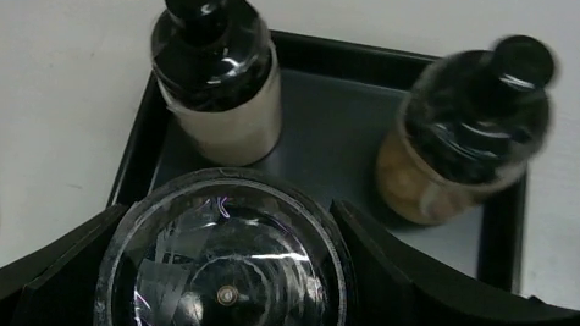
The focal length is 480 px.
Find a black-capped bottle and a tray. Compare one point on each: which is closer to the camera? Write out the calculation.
Black-capped bottle: pixel (215, 67), depth ≈ 21.7 cm
Tray: pixel (343, 89), depth ≈ 32.8 cm
Comparison: 21.7 < 32.8
Closer: black-capped bottle
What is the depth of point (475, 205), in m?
0.30
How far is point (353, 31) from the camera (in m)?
0.34
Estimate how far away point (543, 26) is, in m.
0.33
